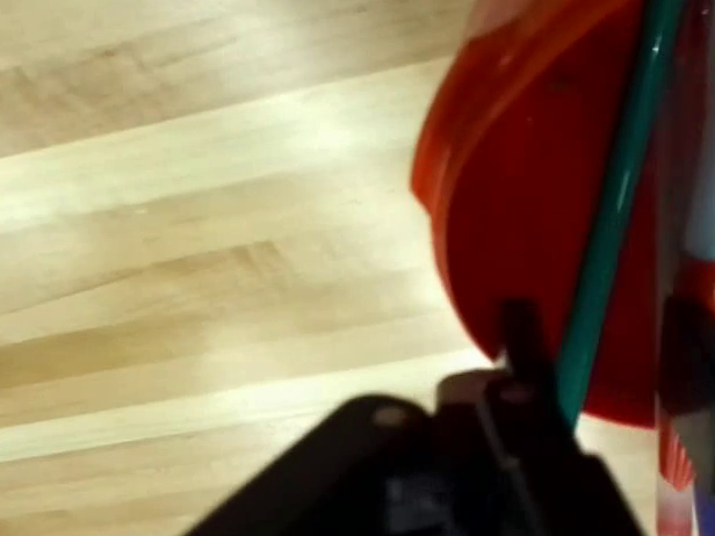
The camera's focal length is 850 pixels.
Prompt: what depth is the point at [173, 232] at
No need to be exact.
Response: About 263 mm

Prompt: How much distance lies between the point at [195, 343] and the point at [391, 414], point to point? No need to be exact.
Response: About 202 mm

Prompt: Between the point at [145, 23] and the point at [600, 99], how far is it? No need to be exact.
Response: About 106 mm

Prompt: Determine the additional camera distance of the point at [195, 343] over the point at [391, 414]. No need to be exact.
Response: About 193 mm

